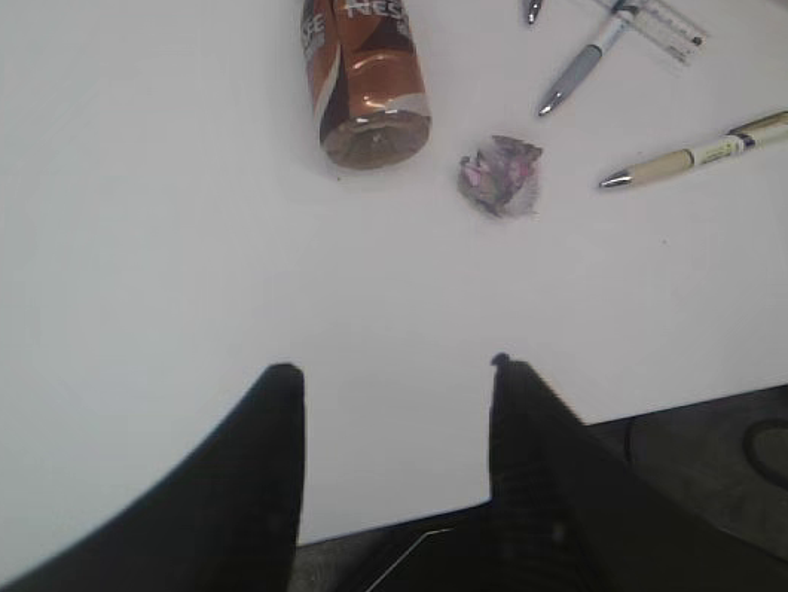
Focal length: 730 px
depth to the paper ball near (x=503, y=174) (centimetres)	37.8
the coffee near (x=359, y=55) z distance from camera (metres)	0.349
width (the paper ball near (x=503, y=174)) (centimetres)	4.2
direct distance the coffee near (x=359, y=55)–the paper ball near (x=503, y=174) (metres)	0.096
